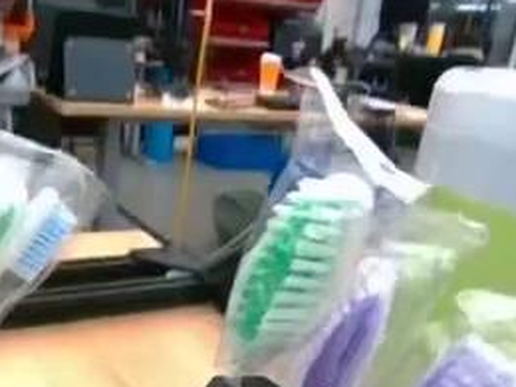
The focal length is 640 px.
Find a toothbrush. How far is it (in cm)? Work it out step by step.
Pixel: (312, 239)
Edges: (254, 245), (335, 292)
Size in pixels = √((335 - 254)² + (292 - 245)²) = 94 px
Real size ≈ 1.8 cm
Depth = focal length × real size / size in pixels = 640 × 1.8 / 94 = 12.3 cm
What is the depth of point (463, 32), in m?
5.107
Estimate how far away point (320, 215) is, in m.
0.119
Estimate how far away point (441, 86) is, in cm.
19.5
